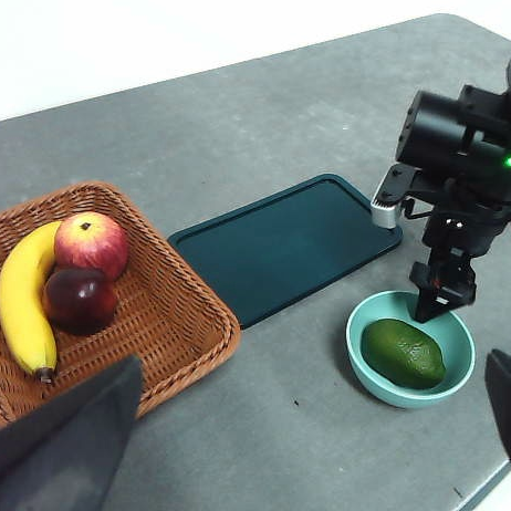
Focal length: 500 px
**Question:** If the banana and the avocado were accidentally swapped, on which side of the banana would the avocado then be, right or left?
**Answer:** left

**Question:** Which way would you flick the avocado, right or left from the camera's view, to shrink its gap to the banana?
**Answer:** left

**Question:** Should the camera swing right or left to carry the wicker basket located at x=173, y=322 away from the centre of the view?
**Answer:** right

